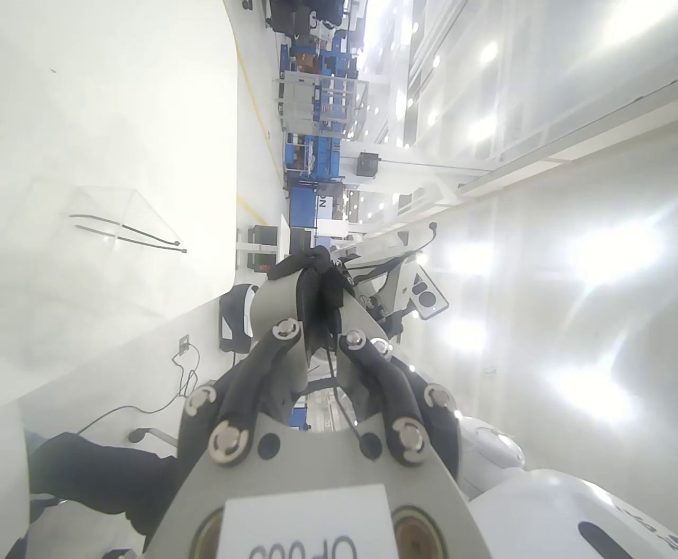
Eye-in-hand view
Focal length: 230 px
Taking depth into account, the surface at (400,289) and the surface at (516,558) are thirty-three centimetres apart.
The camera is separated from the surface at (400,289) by seventeen centimetres.
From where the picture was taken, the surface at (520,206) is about four hundred twenty-seven centimetres away.
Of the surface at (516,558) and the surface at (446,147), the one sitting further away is the surface at (446,147).
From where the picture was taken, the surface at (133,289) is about twenty-six centimetres away.
